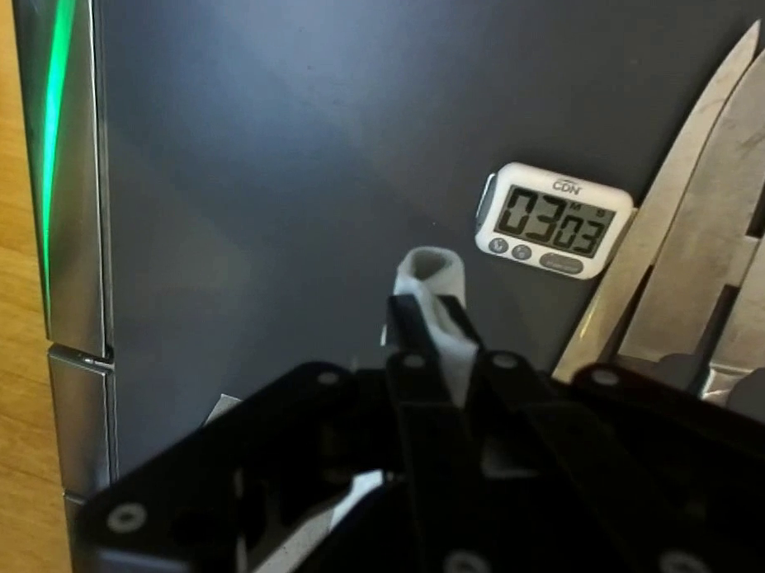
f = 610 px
Could you tell me the width of the white timer at (559,219)? Tell me briefly.
Something like 8.5 centimeters.
Could you check which is nearer to the camera, the white timer at (559,219) or the dark panel at (273,185)? Tell me briefly.
Closer: the white timer
